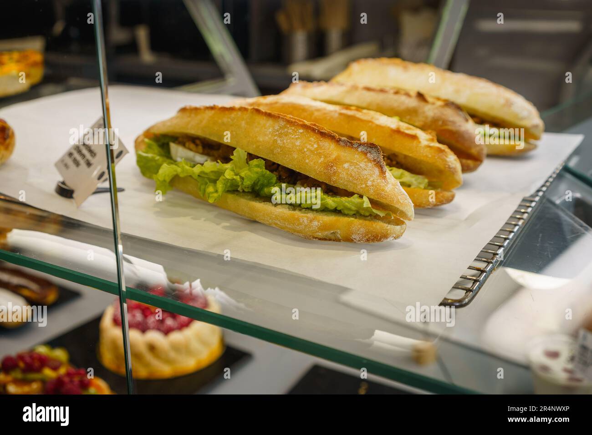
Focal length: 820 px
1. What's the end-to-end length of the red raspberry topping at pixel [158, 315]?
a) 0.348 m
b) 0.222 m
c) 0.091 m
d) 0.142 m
c
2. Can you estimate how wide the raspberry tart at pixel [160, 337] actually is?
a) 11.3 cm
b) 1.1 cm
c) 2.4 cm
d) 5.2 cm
a
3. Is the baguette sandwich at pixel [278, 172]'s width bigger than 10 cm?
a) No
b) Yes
a
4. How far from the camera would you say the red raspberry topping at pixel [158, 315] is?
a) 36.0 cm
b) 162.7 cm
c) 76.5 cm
c
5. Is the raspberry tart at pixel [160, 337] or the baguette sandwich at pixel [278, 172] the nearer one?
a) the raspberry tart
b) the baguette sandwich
b
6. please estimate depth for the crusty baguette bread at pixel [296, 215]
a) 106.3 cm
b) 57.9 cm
b
